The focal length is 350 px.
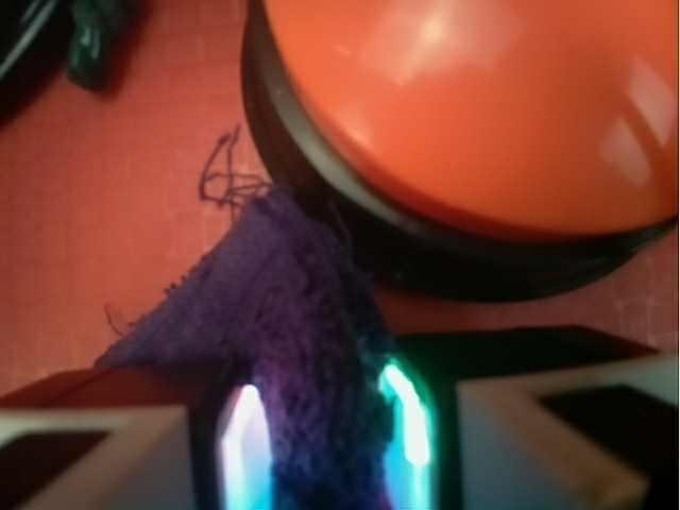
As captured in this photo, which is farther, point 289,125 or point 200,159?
point 200,159

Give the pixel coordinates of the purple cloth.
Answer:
[277,318]

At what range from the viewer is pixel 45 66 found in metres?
0.080

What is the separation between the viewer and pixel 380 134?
4.2cm

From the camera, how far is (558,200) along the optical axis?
4.0cm

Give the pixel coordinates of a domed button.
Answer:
(468, 118)

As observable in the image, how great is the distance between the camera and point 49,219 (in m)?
0.077

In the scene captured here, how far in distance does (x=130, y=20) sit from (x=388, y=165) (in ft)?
0.256

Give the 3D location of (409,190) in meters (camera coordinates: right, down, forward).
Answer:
(0.011, -0.009, 0.043)

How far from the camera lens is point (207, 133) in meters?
0.077

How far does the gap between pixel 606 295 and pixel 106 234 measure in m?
0.110

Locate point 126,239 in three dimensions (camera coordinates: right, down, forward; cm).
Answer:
(-4.3, -0.5, 7.6)

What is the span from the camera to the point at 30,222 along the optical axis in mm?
78

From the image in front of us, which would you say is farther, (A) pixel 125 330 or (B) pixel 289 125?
(A) pixel 125 330

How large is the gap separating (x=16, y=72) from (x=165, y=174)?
0.173 ft

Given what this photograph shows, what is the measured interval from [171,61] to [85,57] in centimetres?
1.8

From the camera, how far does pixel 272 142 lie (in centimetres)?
6.1

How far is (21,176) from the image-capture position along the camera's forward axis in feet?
0.257
